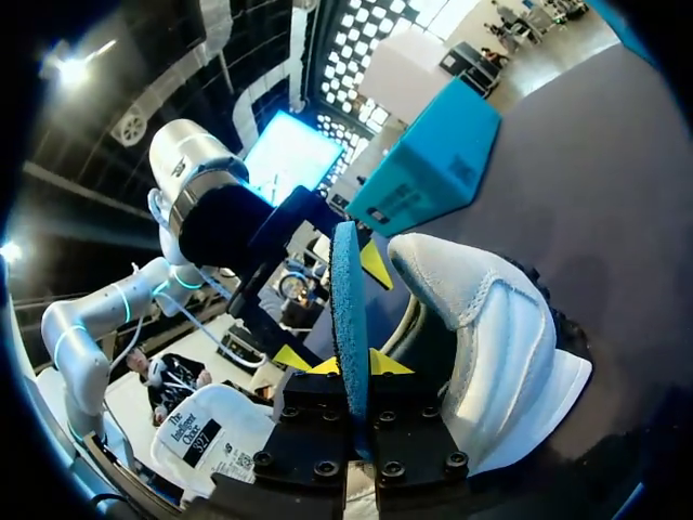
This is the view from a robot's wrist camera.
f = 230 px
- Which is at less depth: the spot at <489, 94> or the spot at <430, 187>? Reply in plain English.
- Comparing how far the spot at <489, 94> and the spot at <430, 187> are from the camera, the nearer is the spot at <430, 187>.
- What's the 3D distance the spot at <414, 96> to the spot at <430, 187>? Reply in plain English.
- From the spot at <414, 96> to the spot at <430, 187> it is 5.555 m.
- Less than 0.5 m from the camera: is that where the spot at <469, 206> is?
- Yes
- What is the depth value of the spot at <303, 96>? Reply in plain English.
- The spot at <303, 96> appears at a camera distance of 5.263 m.
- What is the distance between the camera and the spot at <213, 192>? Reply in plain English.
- Judging by eye, the spot at <213, 192> is 0.114 m from the camera.
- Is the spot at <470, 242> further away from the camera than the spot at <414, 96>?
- No
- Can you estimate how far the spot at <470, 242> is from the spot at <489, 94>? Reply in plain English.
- Straight-line distance, the spot at <489, 94> to the spot at <470, 242>: 5.490 m.
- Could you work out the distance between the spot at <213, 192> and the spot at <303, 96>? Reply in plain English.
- The direct distance between the spot at <213, 192> and the spot at <303, 96> works out to 7.363 m.
